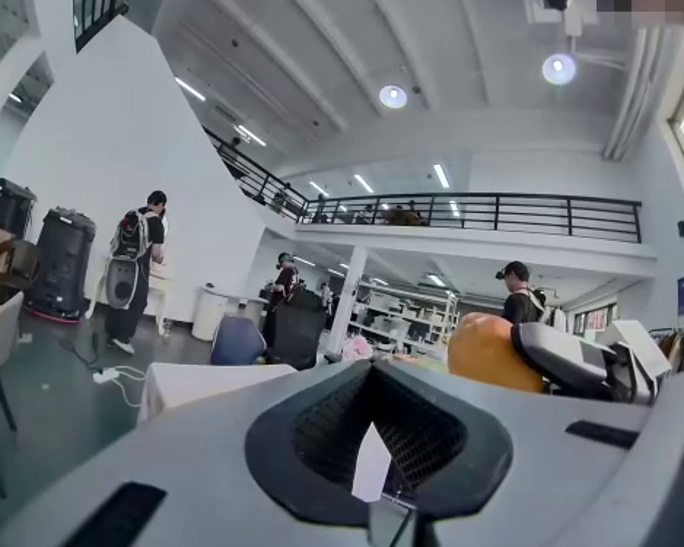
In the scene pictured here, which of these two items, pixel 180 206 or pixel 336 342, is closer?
pixel 180 206

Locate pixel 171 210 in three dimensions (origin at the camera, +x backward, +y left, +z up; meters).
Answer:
(-2.594, 2.356, 0.807)

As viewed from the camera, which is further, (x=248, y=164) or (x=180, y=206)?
(x=248, y=164)

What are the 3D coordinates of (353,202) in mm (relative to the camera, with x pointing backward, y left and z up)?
(-5590, -289, 1881)

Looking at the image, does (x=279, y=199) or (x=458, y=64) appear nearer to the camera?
(x=458, y=64)

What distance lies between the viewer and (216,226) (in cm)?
316.4

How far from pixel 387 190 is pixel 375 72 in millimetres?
3758

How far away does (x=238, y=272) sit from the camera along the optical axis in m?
3.579

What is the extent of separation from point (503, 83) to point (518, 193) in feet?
8.072

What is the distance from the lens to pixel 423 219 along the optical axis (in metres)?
4.428

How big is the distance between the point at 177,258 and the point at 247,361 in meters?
2.162

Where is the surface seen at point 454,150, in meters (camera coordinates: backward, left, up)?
(-4.076, -2.466, 2.724)

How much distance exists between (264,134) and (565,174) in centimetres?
855.5

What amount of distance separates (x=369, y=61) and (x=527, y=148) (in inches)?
156.93

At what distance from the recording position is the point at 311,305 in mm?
2110

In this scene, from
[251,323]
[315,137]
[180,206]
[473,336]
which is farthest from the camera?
[315,137]

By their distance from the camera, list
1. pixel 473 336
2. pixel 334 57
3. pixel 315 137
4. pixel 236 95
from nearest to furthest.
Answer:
1. pixel 473 336
2. pixel 334 57
3. pixel 236 95
4. pixel 315 137

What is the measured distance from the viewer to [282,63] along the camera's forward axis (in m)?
3.858

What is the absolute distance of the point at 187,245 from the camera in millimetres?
2856

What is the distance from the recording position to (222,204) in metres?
3.177

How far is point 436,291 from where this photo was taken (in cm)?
648.5

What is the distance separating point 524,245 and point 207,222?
4.859 m

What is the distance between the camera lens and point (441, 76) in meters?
3.457
